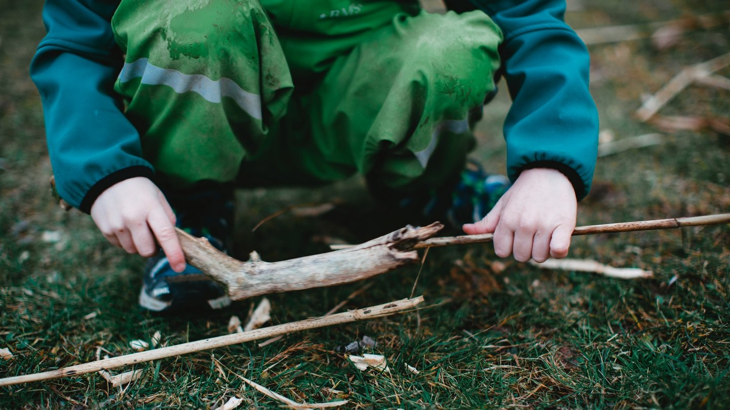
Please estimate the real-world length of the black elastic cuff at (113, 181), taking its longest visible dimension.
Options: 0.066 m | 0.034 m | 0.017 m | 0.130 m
0.066 m

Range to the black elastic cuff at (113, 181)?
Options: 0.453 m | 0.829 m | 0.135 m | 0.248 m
0.453 m

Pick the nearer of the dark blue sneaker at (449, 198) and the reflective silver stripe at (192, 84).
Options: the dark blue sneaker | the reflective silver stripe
the reflective silver stripe

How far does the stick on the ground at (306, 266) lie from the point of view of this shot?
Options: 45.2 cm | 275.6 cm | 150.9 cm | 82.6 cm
45.2 cm

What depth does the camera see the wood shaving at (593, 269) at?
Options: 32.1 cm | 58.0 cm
58.0 cm

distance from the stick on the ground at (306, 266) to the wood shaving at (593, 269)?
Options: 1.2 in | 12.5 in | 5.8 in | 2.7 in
12.5 in

